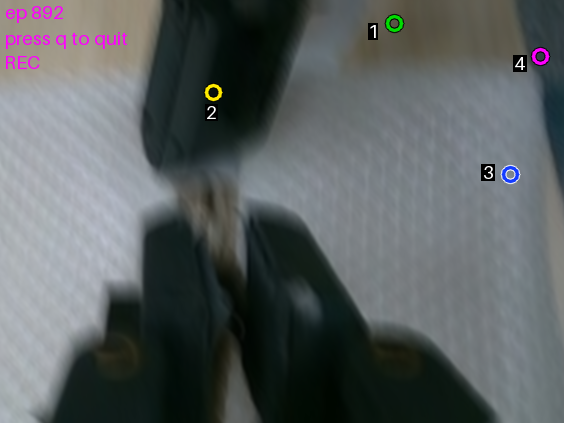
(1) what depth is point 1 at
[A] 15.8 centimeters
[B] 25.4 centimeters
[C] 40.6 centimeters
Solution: A
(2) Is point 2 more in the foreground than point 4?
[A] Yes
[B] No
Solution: A
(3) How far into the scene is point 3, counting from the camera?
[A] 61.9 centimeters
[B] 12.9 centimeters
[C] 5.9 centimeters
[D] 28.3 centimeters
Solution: B
